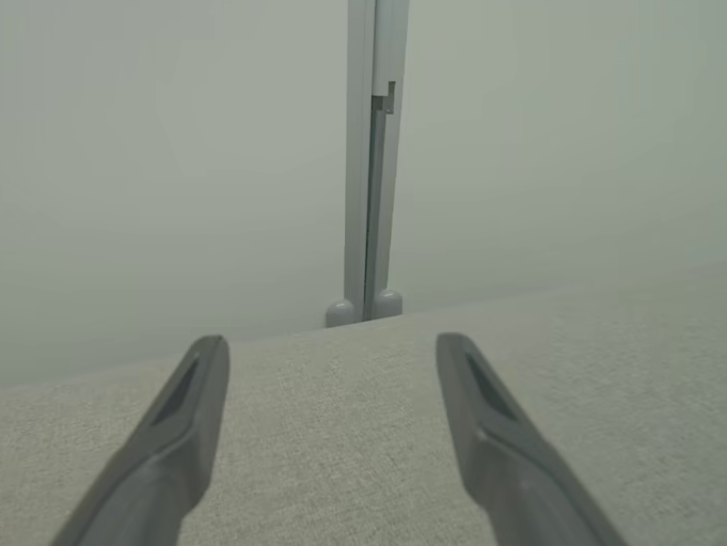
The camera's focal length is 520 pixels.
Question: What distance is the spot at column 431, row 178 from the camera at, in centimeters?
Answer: 68.4

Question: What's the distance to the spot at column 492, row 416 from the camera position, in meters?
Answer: 0.083

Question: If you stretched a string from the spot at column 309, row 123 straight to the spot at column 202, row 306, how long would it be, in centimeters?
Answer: 24.7

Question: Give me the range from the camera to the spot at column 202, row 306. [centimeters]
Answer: 62.4

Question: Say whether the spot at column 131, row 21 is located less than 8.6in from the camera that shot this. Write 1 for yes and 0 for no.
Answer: 0

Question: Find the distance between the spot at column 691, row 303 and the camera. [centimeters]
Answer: 42.7

